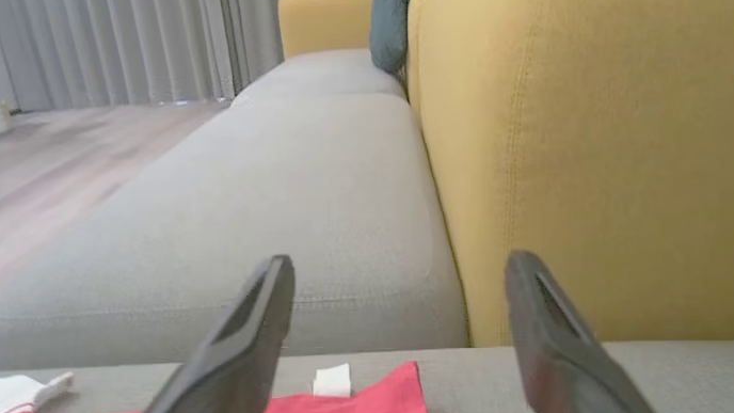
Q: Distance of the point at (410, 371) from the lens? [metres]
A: 0.33
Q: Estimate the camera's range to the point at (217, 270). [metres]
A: 0.60
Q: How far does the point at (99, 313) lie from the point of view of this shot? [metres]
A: 0.57
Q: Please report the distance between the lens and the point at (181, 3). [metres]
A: 3.56
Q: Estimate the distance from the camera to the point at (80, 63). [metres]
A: 3.71
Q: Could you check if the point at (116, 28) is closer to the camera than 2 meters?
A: no
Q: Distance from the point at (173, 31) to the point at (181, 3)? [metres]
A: 0.19
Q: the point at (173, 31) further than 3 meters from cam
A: yes
